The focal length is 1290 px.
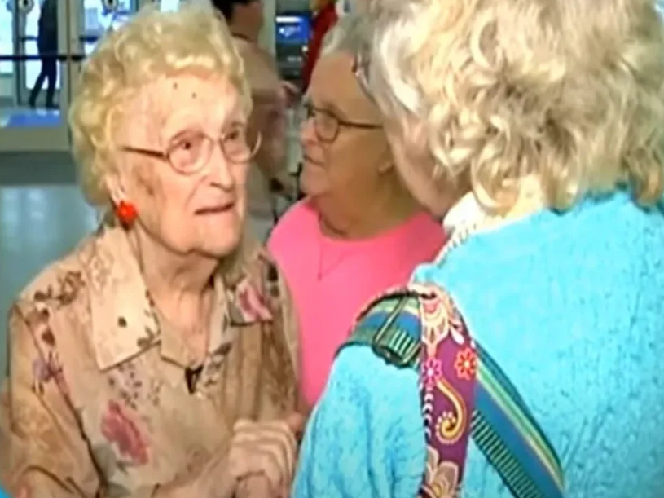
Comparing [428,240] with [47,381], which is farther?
[428,240]

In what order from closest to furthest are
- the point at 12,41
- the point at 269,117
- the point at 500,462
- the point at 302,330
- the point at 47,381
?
the point at 500,462 < the point at 47,381 < the point at 302,330 < the point at 269,117 < the point at 12,41

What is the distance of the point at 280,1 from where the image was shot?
15.6m

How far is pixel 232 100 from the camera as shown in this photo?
2.00 meters

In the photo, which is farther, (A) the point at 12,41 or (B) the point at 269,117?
(A) the point at 12,41

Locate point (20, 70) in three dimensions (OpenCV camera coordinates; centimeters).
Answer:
(-345, -198, 1436)

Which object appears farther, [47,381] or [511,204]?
[47,381]

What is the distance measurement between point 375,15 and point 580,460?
0.51m

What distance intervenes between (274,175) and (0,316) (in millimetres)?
2730

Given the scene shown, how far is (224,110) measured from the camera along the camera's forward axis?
1.99 metres

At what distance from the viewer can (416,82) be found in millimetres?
1314

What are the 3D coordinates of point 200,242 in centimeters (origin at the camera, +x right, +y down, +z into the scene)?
(-20, -1, 197)

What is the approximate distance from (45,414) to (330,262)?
804mm

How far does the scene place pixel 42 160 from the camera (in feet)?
43.5

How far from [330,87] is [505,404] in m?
1.37

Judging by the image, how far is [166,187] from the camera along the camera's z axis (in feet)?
6.45

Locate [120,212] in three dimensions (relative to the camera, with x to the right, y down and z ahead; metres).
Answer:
(-0.33, -0.06, 2.01)

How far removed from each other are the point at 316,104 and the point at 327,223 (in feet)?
0.79

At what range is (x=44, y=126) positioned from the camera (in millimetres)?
14272

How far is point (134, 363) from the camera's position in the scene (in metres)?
1.95

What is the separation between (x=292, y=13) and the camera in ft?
51.4

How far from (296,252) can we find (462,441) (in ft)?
4.56

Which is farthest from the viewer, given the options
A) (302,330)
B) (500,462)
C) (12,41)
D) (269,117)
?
(12,41)
